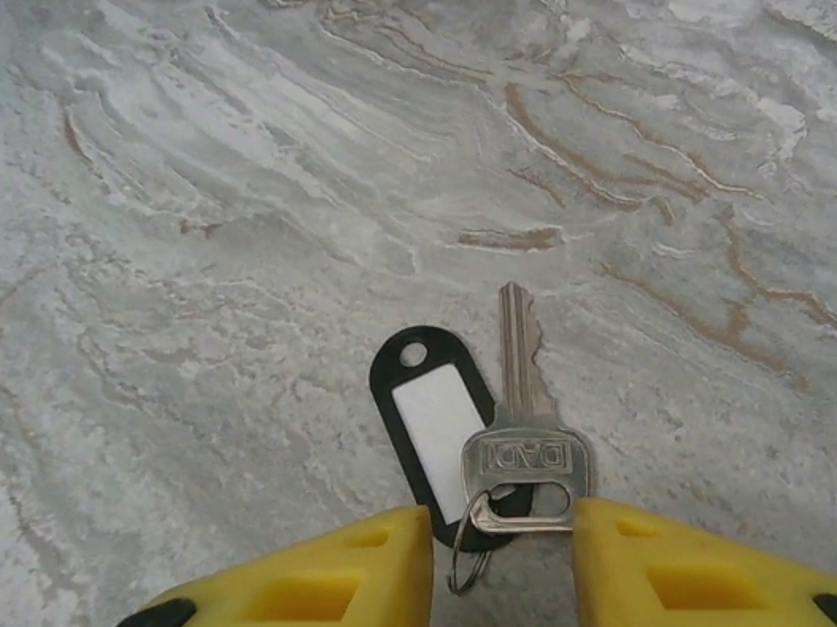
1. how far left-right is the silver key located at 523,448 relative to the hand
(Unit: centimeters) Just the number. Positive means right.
+0.4
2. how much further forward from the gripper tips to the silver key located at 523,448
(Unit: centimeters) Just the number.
2.8
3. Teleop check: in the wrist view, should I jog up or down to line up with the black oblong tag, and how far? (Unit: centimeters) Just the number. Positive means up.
+0.6
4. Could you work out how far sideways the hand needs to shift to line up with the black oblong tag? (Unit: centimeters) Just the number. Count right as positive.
-1.2
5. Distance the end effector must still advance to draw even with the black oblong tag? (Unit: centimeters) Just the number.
4.7
